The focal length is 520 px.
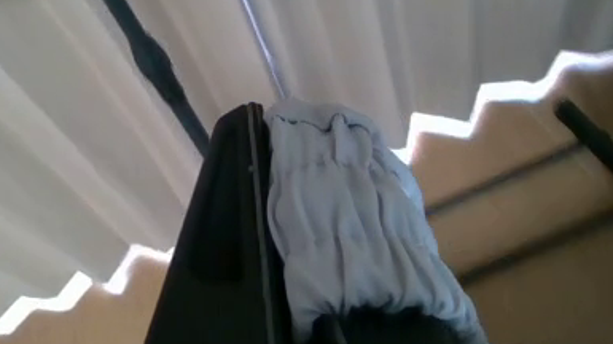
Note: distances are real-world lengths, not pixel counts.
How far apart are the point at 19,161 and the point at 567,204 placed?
111.0cm

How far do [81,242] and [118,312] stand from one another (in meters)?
0.205

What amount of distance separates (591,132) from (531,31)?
0.901 feet

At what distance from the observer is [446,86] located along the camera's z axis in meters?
1.177

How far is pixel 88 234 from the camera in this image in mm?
1146

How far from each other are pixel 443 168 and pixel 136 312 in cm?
81.2

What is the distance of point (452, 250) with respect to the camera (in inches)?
46.20

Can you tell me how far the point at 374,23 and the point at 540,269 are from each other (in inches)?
23.58

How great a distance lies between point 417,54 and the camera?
3.494ft

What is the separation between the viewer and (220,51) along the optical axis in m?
0.875

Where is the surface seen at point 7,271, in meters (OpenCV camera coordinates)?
(-0.707, 0.238, 1.147)

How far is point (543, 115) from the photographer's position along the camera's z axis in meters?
1.285

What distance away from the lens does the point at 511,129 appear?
1284mm

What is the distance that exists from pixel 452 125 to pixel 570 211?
1.010 ft

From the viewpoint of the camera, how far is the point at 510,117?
4.269 feet

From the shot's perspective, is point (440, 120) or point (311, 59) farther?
point (440, 120)

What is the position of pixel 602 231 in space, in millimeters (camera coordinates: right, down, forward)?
(584, 117, 1136)

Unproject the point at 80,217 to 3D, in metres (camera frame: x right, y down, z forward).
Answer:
(-0.498, 0.101, 1.088)

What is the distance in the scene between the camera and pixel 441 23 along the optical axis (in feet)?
3.343

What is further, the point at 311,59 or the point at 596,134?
the point at 596,134
